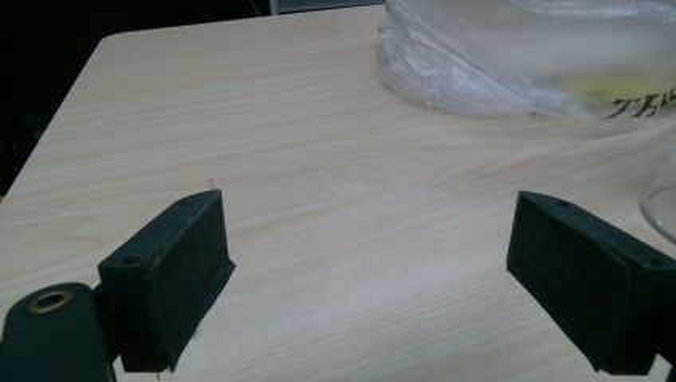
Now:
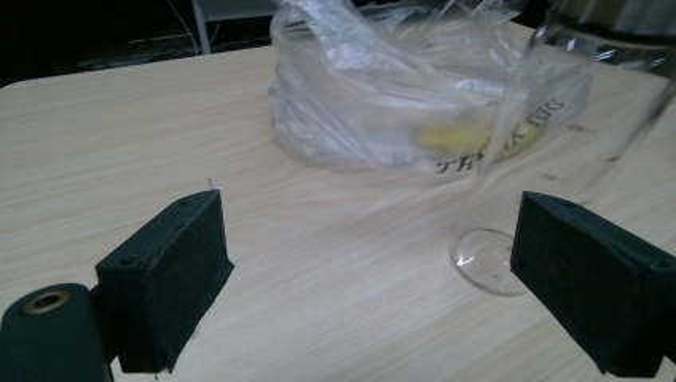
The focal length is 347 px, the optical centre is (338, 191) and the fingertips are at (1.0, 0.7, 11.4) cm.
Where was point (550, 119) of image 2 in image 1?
out of view
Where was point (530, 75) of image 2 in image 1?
out of view
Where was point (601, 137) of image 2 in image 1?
out of view
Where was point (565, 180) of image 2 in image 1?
out of view
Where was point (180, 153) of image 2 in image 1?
[277, 93]
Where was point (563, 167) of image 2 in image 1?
out of view
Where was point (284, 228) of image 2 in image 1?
[408, 170]
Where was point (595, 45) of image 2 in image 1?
out of view
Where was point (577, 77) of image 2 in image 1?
out of view
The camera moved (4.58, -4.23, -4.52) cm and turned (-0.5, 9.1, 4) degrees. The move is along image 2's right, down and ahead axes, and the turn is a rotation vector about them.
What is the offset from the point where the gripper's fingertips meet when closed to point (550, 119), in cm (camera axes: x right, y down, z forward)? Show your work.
In image 1: out of view, so can't triangulate
Depth ≈ 14.3 cm
Right of the camera = (x - centre x) * depth / focal length = (550 - 338) * 14.3 / 347 = 8.7 cm
Down from the camera = (y - centre y) * depth / focal length = (119 - 191) * 14.3 / 347 = -3.0 cm
From the fingertips = (right, down, depth) - fingertips = (8.7, -3.0, 14.3) - (1.0, 0.7, 11.4) = (7.7, -3.7, 2.9) cm
Would the fingertips close on that exact spot? no
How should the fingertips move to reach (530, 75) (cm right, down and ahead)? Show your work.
In image 1: out of view, so can't triangulate
Depth ≈ 14.5 cm
Right of the camera = (x - centre x) * depth / focal length = (530 - 338) * 14.5 / 347 = 8.0 cm
Down from the camera = (y - centre y) * depth / focal length = (75 - 191) * 14.5 / 347 = -4.8 cm
From the fingertips = (right, down, depth) - fingertips = (8.0, -4.8, 14.5) - (1.0, 0.7, 11.4) = (7.0, -5.5, 3.1) cm
Would the fingertips close on that exact spot? no
